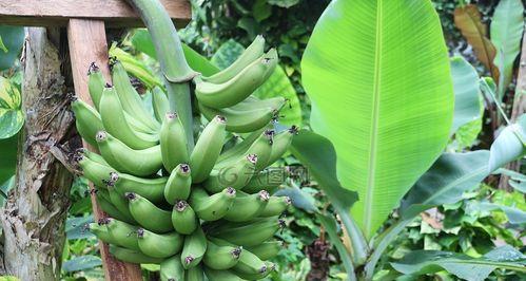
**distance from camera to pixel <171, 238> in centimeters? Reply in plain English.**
The depth of pixel <171, 238> is 135 centimeters.

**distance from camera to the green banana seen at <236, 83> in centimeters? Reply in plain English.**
The depth of the green banana seen at <236, 83> is 134 centimeters.

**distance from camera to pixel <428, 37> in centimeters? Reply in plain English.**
The depth of pixel <428, 37> is 188 centimeters.

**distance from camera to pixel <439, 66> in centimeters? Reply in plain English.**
The depth of pixel <439, 66> is 192 centimeters.

